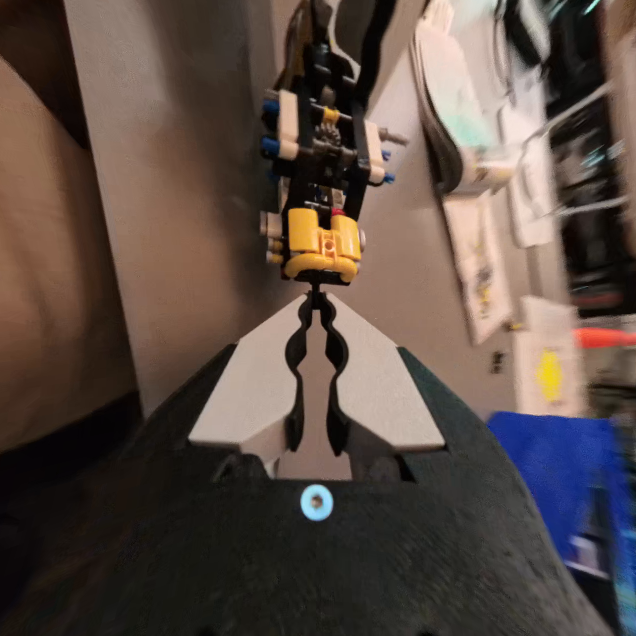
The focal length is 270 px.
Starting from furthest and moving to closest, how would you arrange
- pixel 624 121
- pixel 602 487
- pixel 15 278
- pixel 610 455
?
1. pixel 624 121
2. pixel 610 455
3. pixel 602 487
4. pixel 15 278

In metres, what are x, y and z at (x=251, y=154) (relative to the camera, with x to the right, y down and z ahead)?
(-0.043, -0.106, 0.174)

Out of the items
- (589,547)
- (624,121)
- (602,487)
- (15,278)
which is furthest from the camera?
(624,121)

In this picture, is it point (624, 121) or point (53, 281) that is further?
point (624, 121)

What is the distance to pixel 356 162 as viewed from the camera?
139 mm

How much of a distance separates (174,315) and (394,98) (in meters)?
0.291

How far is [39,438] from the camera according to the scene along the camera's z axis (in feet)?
0.691

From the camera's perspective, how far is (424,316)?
0.276 meters

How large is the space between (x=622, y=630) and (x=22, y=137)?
45.4cm

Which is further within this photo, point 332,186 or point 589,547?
point 589,547

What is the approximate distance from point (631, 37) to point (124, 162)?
51.9 cm

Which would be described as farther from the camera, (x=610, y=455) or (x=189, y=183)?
(x=610, y=455)

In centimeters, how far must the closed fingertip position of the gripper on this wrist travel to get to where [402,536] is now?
12.0

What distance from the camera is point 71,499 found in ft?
0.948

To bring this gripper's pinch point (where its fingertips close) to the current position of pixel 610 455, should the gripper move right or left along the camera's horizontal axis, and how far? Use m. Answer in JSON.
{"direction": "right", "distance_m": 0.304}

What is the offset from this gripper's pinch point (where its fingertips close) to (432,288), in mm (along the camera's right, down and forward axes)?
(124, -17, 135)

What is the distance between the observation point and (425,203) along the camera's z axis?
288mm

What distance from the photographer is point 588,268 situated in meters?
1.814

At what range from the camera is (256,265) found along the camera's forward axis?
0.565 ft

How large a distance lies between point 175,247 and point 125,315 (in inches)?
1.72

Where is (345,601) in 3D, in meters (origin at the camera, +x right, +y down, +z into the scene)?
(0.004, 0.042, 0.039)

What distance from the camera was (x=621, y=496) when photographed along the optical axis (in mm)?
281

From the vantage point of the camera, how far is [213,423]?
0.068 metres

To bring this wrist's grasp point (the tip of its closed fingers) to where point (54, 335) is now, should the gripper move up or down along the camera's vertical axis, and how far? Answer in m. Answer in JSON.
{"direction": "down", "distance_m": 0.024}

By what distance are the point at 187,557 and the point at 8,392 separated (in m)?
0.191

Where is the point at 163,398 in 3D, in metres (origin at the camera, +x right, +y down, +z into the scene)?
(-0.080, 0.042, 0.139)

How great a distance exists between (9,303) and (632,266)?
2.047 meters
